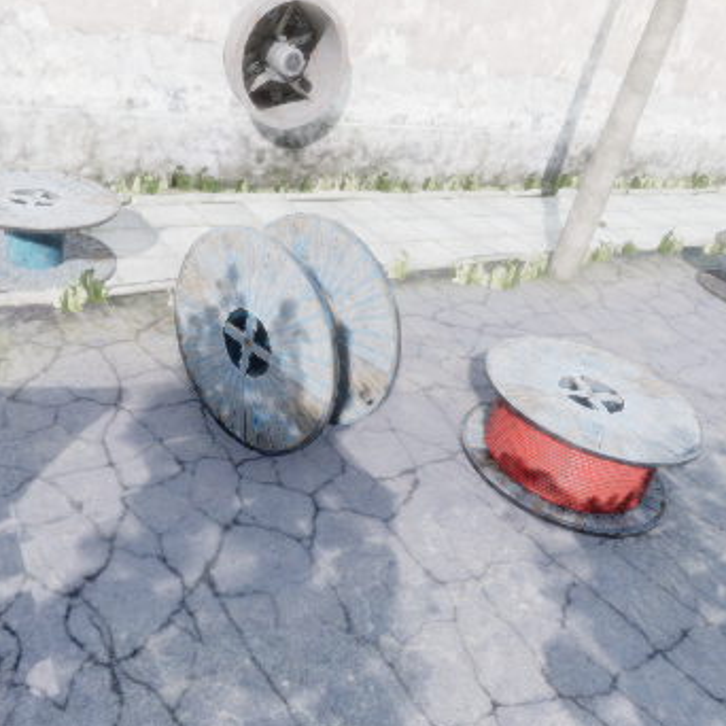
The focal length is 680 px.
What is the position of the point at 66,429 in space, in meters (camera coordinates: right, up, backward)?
(-2.72, -0.61, -5.98)

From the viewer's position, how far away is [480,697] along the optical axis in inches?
190

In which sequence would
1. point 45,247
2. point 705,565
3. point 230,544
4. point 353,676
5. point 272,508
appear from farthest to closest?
1. point 45,247
2. point 705,565
3. point 272,508
4. point 230,544
5. point 353,676

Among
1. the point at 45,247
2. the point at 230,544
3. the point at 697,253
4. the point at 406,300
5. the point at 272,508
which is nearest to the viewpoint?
the point at 230,544

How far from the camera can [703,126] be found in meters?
20.3

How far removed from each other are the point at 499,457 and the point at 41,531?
4.29 metres

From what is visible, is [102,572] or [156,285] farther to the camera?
[156,285]

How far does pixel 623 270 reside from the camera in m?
13.3

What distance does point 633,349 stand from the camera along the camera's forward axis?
10.3m

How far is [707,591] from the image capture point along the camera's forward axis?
248 inches

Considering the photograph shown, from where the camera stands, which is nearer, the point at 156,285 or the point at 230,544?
the point at 230,544

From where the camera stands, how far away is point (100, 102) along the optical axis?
10.3m

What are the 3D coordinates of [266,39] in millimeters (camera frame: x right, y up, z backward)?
(-1741, 5739, -11611)

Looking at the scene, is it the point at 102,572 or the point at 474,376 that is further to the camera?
the point at 474,376

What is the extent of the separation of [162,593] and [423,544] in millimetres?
2218

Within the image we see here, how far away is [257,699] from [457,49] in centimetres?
1300

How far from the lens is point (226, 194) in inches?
465

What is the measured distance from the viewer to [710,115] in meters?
20.2

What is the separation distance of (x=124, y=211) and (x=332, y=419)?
238 inches

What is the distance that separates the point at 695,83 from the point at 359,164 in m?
10.7

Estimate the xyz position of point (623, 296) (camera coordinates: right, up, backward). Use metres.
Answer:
(4.33, 1.17, -12.09)

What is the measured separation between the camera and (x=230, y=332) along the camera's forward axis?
607 cm

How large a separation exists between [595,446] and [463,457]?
136 cm
